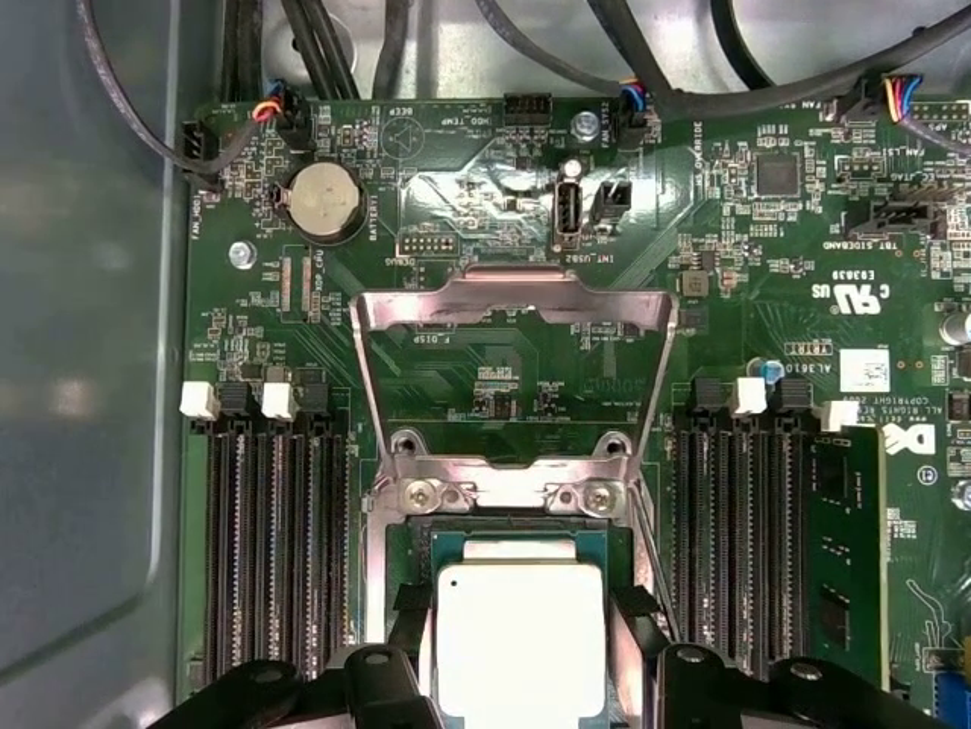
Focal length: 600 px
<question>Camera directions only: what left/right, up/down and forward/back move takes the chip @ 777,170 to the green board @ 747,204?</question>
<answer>1 centimeter to the left, then 1 centimeter down, then 0 centimeters forward</answer>
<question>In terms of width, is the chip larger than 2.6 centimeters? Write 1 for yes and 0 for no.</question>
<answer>0</answer>
